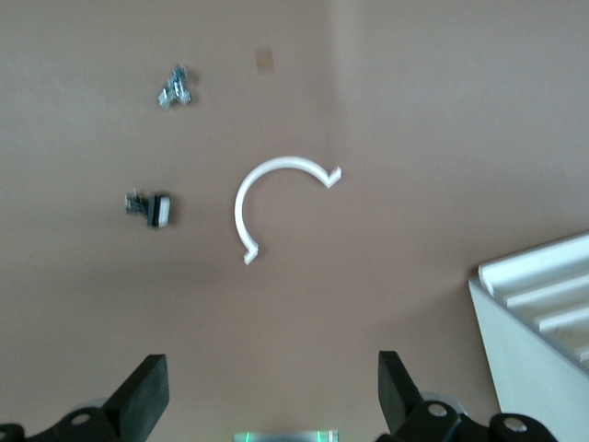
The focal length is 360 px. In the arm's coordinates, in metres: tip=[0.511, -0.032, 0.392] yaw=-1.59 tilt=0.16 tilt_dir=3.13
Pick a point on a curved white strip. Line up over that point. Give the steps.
Curved white strip: at (299, 163)
Going straight down, the gripper lands at: (290, 201)
Offset right in the image ≈ 0.015 m
Offset up in the image ≈ 0.058 m
Image right, in the arm's axes = (cos(yaw), sin(yaw)) = (cos(-1.59), sin(-1.59)) = (-0.019, -1.000)
Image up, in the arm's axes = (-sin(yaw), cos(yaw)) = (1.000, -0.019)
Move = offset right × image right + offset up × image up = 0.015 × (-0.019, -1.000) + 0.058 × (1.000, -0.019) = (0.058, -0.016) m
Goal = tip + move = (0.511, -0.032) + (0.058, -0.016) = (0.569, -0.048) m
Length of the move = √(0.058² + (-0.016)²) = 0.060 m
Lined up before the move (within 0.02 m)? 0.060 ≥ 0.02, so no
